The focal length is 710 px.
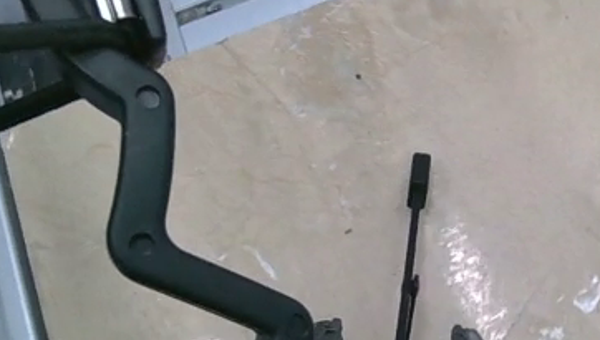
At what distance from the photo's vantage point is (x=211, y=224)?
1.012 ft

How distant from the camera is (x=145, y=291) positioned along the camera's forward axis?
306 mm

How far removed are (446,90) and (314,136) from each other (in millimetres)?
60

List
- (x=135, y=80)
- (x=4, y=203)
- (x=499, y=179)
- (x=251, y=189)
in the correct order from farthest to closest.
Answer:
1. (x=4, y=203)
2. (x=251, y=189)
3. (x=499, y=179)
4. (x=135, y=80)

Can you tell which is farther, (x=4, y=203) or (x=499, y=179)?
(x=4, y=203)

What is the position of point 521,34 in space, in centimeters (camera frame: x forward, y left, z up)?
(30.4, -9.6, 6.0)

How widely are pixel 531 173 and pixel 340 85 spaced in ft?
0.30

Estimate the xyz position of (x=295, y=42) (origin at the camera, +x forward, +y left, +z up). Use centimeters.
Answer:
(32.7, 0.0, 5.6)

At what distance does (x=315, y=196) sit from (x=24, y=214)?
12.7cm

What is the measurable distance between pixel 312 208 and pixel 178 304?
67 mm

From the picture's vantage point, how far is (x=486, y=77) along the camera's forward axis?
0.30 meters

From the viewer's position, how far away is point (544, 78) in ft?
0.97

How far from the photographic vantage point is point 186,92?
0.33 m

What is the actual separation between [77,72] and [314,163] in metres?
0.18

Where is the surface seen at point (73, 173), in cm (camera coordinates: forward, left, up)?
(33.1, 9.5, -0.2)

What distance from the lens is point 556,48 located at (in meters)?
0.30

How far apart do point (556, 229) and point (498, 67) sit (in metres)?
0.08

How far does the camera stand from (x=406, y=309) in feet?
0.91

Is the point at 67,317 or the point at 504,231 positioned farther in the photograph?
the point at 67,317

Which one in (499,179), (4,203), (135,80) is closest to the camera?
(135,80)

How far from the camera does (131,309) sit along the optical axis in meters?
0.30

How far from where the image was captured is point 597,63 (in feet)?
0.96

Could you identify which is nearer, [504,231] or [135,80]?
[135,80]
